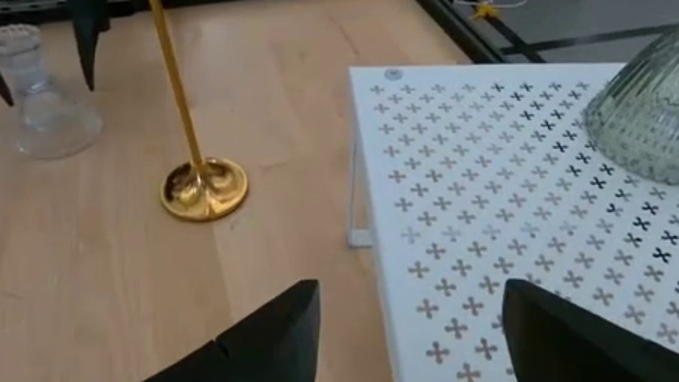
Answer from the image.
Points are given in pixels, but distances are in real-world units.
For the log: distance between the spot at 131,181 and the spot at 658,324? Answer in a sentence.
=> As the crow flies, the spot at 131,181 to the spot at 658,324 is 0.380 m.
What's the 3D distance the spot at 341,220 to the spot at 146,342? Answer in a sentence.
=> Measured in 3D, the distance from the spot at 341,220 to the spot at 146,342 is 0.160 m.
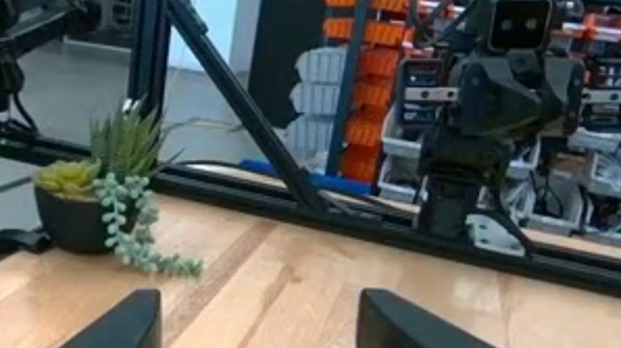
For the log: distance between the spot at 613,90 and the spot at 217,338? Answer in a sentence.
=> As the crow flies, the spot at 613,90 to the spot at 217,338 is 2.095 m.
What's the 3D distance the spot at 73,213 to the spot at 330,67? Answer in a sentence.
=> Measured in 3D, the distance from the spot at 73,213 to the spot at 330,67 is 2.512 m.
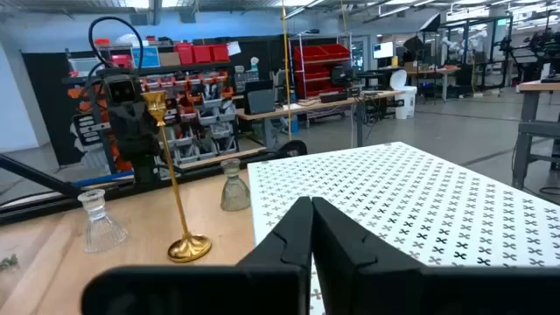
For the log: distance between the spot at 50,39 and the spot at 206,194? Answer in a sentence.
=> As the crow flies, the spot at 50,39 to the spot at 206,194 is 5.285 m.
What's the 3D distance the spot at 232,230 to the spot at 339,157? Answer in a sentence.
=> Measured in 3D, the distance from the spot at 232,230 to the spot at 339,157 is 0.242 m.
